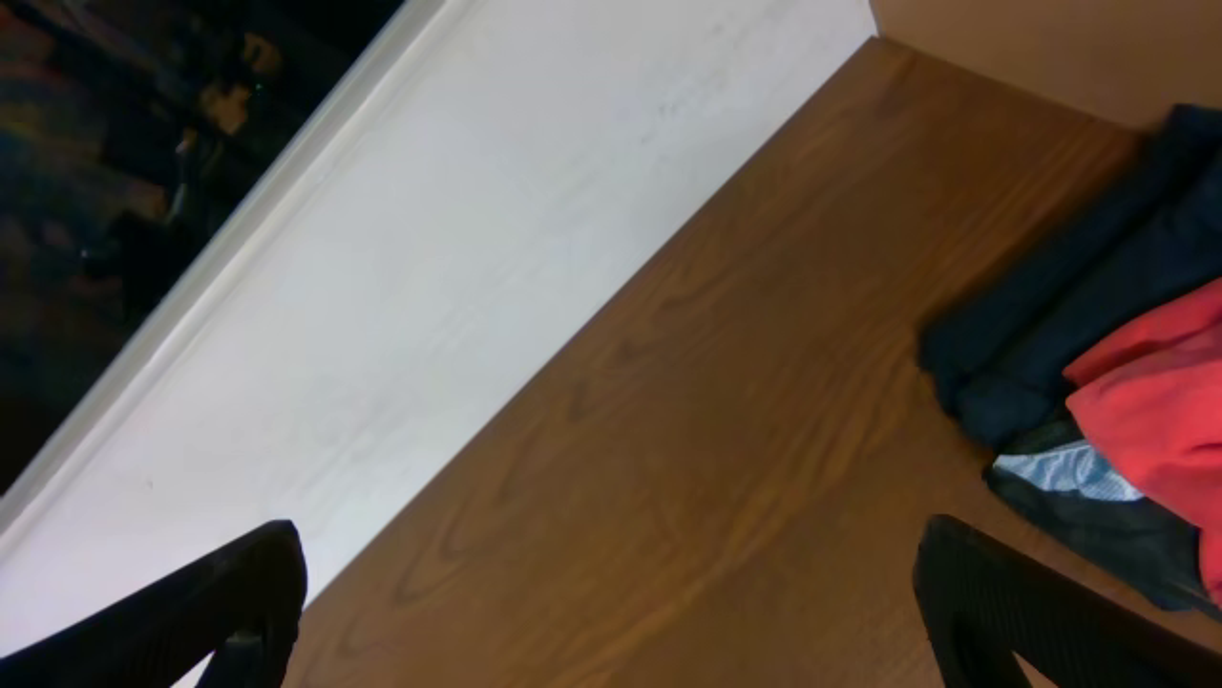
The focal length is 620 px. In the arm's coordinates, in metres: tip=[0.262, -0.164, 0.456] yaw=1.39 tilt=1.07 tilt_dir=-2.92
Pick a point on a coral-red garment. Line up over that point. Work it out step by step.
Coral-red garment: at (1148, 402)
Where the gripper would land: (995, 666)
Gap right in the image ~ 0.122 m
Gap up in the image ~ 0.125 m
Image right, in the arm's axes = (cos(yaw), sin(yaw)) = (cos(1.39), sin(1.39)) = (0.180, 0.984)
Image up, in the arm's axes = (-sin(yaw), cos(yaw)) = (-0.984, 0.180)
Move = gap right * image right + gap up * image up = 0.122 * (0.180, 0.984) + 0.125 * (-0.984, 0.180) = (-0.101, 0.143) m
New position = tip + move = (0.262, -0.164) + (-0.101, 0.143) = (0.161, -0.021) m
Length of the move = sqrt((-0.101)**2 + 0.143**2) = 0.175 m
Lined up already (within 0.02 m)? 0.175 >= 0.02, so no
